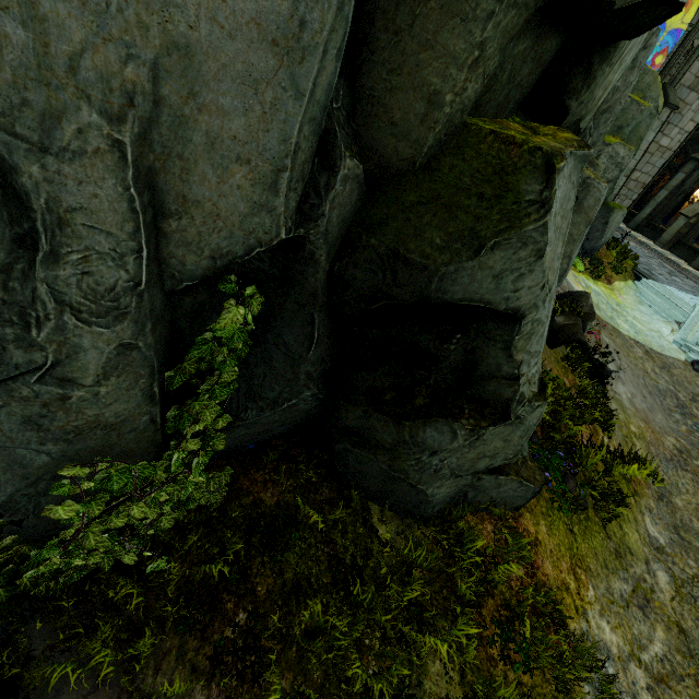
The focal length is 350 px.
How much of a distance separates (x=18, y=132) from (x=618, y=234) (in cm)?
2833

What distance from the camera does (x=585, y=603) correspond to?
5.04 metres

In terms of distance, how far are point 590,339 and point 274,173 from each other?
1022 cm

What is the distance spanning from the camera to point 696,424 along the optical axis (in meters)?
10.2

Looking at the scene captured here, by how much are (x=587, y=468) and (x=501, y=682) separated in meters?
3.64

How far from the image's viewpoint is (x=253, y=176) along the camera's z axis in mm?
2209

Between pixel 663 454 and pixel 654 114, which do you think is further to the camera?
pixel 654 114

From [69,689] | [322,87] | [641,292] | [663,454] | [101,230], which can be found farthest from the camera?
[641,292]

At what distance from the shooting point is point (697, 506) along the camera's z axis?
779 cm

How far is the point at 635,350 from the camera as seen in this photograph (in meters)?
11.6

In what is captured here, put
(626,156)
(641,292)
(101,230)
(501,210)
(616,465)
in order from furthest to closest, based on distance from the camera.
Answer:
1. (641,292)
2. (626,156)
3. (616,465)
4. (501,210)
5. (101,230)

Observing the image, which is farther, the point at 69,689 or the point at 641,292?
the point at 641,292

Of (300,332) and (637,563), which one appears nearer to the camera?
(300,332)

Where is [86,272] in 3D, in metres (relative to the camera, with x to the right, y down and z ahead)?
(-1.51, -0.44, 2.01)

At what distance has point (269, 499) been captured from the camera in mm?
4621

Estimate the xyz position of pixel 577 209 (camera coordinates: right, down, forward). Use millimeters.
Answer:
(3991, -2460, 6125)

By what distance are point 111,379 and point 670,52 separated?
2374cm

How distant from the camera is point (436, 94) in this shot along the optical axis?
2.68 meters

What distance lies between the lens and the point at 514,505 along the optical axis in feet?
16.7

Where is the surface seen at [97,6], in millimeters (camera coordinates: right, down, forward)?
(-1029, -1404, 1429)

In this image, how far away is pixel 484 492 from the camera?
15.5 feet

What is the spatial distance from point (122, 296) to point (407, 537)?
4.28 m

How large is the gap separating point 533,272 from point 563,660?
4.67 metres
